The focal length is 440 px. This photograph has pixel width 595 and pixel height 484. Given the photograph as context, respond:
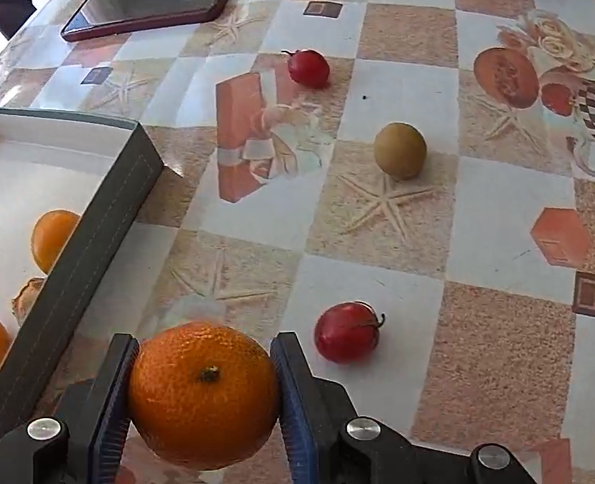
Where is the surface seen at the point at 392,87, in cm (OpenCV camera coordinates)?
(5.6, -8.5, 23.4)

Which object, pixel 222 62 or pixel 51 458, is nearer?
pixel 51 458

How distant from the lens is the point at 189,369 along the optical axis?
0.09 meters

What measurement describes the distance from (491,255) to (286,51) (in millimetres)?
174

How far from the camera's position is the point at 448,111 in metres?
0.22

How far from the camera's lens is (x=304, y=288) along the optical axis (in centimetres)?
18.8

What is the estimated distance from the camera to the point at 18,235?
227mm

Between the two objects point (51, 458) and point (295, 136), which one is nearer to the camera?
point (51, 458)

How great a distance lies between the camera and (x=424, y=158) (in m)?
0.19

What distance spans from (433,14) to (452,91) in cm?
7.6

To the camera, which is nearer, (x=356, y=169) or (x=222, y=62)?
(x=356, y=169)

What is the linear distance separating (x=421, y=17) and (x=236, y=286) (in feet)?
0.70

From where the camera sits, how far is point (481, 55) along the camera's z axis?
0.24 m

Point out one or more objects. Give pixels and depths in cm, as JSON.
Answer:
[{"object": "small red fruit", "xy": [308, 67], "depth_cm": 23.0}, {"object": "red tomato", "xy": [348, 332], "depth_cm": 15.6}, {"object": "tray", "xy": [86, 244], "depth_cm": 18.8}, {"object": "brown round fruit", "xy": [401, 149], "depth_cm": 18.9}, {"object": "phone", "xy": [154, 3], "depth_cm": 31.7}, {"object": "mandarin orange", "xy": [204, 405], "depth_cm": 8.8}]

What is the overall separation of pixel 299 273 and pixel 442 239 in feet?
0.21

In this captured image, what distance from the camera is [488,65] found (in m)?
0.23

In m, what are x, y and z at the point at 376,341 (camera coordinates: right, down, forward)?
(0.031, 0.037, 0.161)

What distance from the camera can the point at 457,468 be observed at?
73 millimetres
